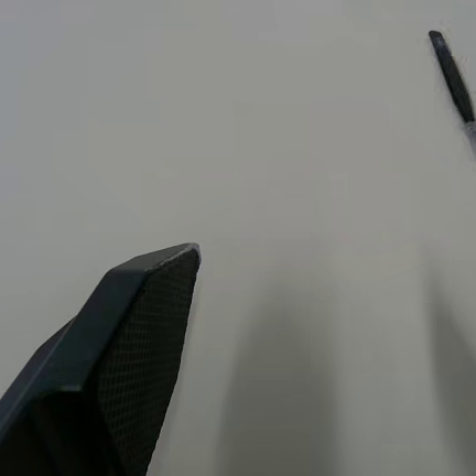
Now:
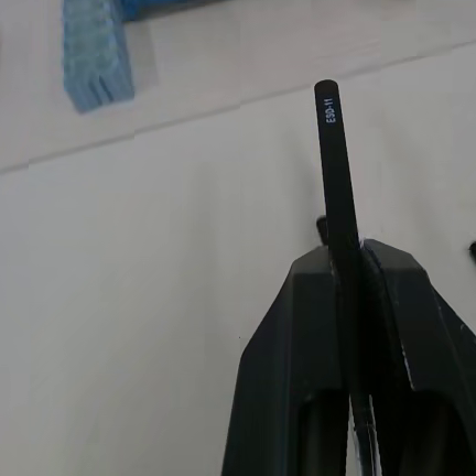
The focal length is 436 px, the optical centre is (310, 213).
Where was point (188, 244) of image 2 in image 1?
[415, 34]
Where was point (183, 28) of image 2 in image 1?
out of view
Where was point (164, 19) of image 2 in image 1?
out of view
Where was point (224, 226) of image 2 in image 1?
[438, 33]
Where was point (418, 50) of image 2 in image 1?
out of view
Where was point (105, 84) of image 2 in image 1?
out of view
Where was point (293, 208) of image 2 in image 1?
out of view
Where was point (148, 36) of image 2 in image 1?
out of view
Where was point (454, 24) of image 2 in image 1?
out of view
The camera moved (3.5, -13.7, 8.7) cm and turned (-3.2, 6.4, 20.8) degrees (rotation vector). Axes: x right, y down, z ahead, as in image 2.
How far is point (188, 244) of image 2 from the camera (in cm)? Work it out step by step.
Match in image 1: (415, 34)
Lens distortion: small
With the camera's turn undone = (415, 34) rotated by (3.2, -6.4, -20.8) degrees = (293, -10)
Shift in y = -10 - 244 = -254 px
Pixels from centre = -10 - 213 = -223 px
Depth = (focal length * move down - pixels from centre * move ahead) / shift = (436 * (-13.7) - (-223) * 8.7) / (-254) = (-5973.2 - (-1940.1)) / (-254) = -4033.1 / (-254) = 15.9 cm
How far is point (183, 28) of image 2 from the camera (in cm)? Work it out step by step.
Match in image 1: out of view, so can't triangulate
Depth by eye ~ 26.8 cm
